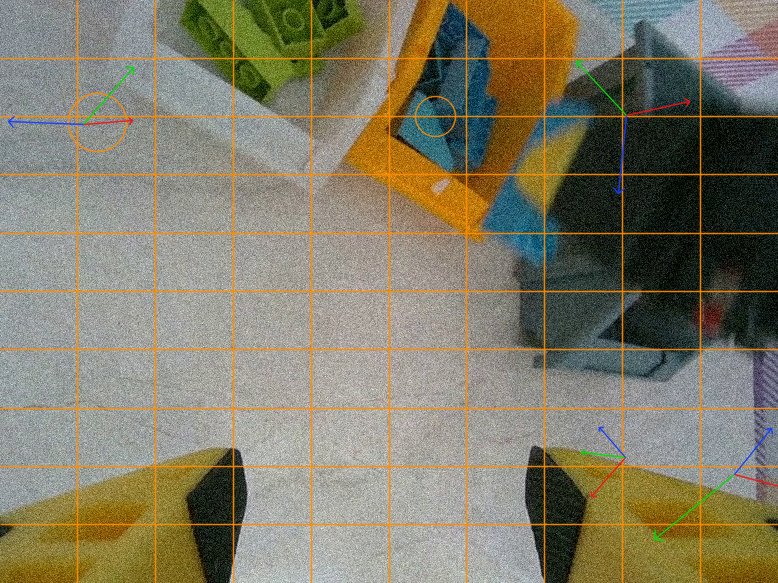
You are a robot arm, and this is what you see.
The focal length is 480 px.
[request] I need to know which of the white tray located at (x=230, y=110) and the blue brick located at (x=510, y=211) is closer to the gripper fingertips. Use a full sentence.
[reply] Relative to the fingertips, the closer of the white tray located at (x=230, y=110) and the blue brick located at (x=510, y=211) is the blue brick.
